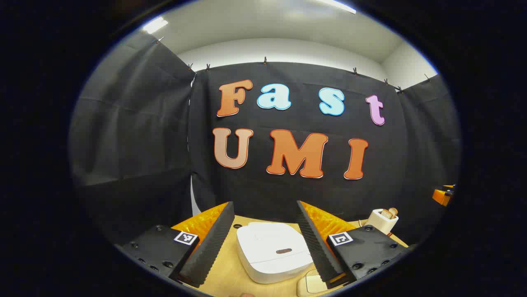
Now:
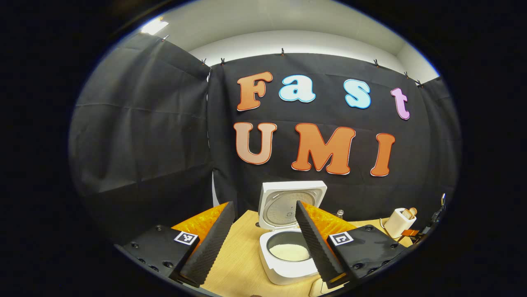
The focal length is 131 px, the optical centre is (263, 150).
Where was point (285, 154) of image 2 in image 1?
[261, 158]
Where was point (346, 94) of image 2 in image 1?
[321, 102]
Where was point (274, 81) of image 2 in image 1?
[254, 89]
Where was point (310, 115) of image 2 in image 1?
[285, 122]
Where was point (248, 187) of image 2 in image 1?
[224, 190]
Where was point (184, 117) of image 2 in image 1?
[166, 120]
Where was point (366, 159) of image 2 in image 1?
[339, 163]
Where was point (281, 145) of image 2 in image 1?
[256, 150]
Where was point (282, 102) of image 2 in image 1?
[259, 110]
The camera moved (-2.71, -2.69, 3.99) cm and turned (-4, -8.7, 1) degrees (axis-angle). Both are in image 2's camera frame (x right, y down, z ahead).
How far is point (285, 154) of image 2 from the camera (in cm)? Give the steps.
Same point in image 1: (261, 158)
Lens distortion: small
With the camera's turn undone = (261, 158) rotated by (4, 8.7, -1) degrees = (281, 149)
Parallax in y = 149 − 154 = -5 px, too small to triangulate
Depth ≈ 78.6 cm
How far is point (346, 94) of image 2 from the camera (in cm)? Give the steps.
Same point in image 1: (321, 102)
Lens distortion: too large to triangulate
Depth ≈ 61.7 cm
